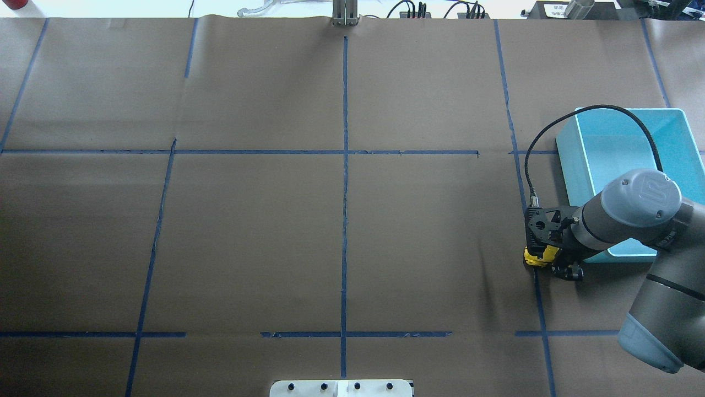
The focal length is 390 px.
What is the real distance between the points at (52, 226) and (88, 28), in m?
0.550
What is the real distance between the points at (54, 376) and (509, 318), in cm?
88.0
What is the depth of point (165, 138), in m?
0.903
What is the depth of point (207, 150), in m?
0.895
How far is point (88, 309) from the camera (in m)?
0.766
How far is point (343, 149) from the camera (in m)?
0.899
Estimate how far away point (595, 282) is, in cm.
79.5
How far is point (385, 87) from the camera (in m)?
0.967
